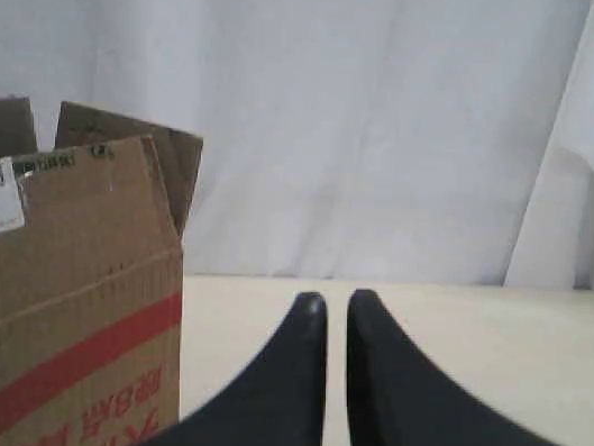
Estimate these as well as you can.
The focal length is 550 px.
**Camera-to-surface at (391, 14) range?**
The camera is 57.3 centimeters from the surface at (391, 14).

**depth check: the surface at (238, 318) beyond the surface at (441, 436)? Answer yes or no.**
Yes.

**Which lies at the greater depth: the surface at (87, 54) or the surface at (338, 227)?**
The surface at (338, 227) lies farther out.

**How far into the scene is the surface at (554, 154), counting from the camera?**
65.9 centimeters or so.

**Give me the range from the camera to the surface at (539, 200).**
Roughly 68.6 centimeters from the viewpoint.

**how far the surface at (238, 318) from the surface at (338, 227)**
approx 16.9 centimeters

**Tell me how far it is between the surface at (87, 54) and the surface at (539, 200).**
Best guess: 54.8 centimeters.

